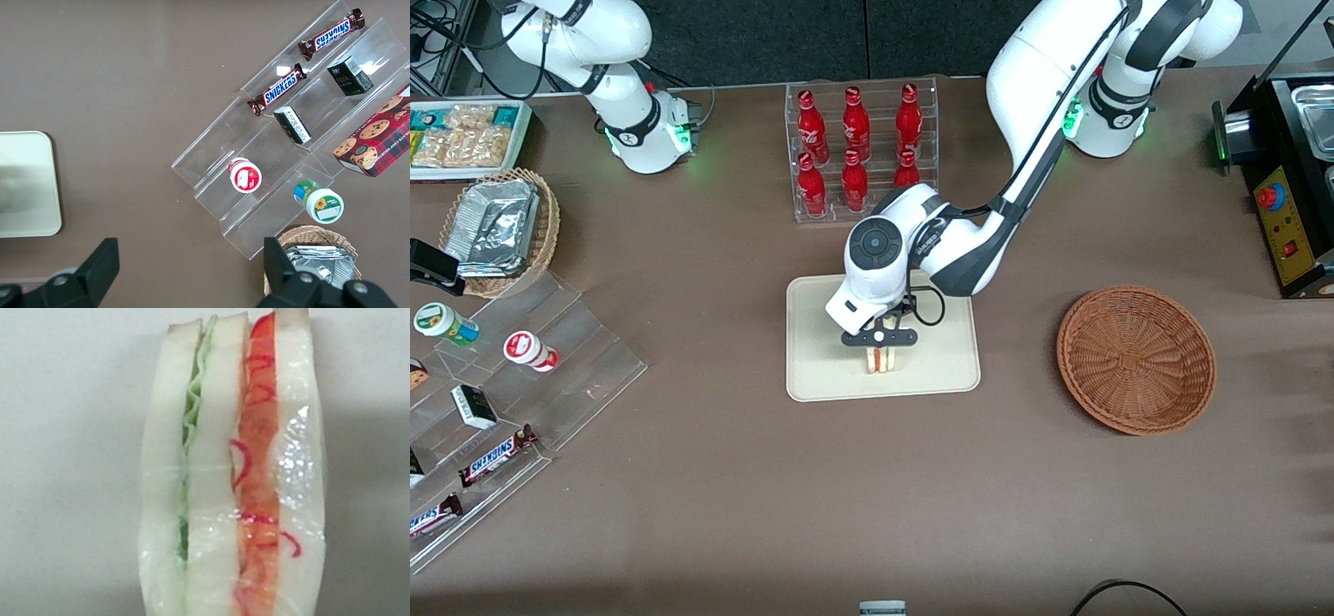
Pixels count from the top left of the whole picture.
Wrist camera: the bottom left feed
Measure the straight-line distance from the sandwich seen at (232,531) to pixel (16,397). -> Somewhere around 4.8in.
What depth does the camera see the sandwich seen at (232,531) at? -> Maybe 5.5in.
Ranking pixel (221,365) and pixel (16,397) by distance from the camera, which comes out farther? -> Pixel (16,397), it's more distant.
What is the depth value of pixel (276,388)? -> It's roughly 6.3in from the lens.
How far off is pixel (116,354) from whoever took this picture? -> I'd estimate 8.5in.
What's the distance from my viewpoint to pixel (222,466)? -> It's roughly 5.9in from the lens.
